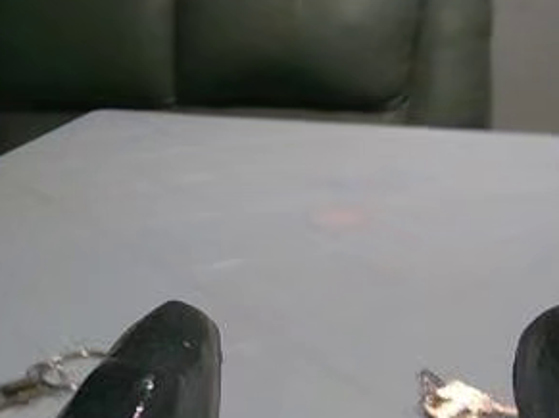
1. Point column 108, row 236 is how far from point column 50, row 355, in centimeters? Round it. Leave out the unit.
19
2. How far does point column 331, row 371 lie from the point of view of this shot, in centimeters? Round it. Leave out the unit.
39
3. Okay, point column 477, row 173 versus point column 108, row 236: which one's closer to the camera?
point column 108, row 236
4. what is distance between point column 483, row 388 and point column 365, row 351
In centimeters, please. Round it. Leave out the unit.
7
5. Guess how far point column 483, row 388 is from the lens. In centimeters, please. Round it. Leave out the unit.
37
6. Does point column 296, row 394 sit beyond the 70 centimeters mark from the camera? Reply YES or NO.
NO
